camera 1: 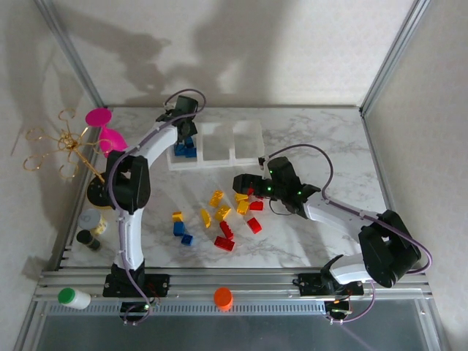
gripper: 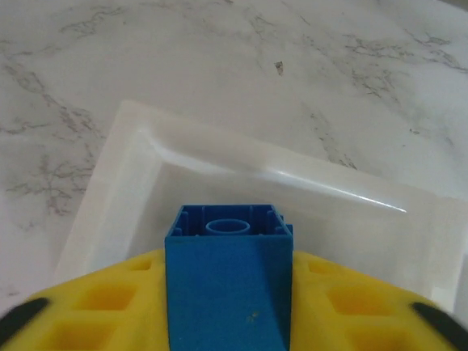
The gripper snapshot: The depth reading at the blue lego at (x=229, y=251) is 80 millimeters.
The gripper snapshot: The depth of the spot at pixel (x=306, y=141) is 197 millimeters.
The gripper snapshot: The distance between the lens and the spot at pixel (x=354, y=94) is 204 millimeters.
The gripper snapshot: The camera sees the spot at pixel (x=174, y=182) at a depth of 183 millimeters.
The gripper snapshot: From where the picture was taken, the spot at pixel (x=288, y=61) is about 205 millimeters away.
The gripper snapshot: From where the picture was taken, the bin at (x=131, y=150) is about 112 millimeters away.
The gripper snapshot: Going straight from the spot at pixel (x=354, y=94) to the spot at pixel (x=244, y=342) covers 171 millimeters.
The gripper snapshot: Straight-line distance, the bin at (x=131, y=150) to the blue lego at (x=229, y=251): 55 millimeters.
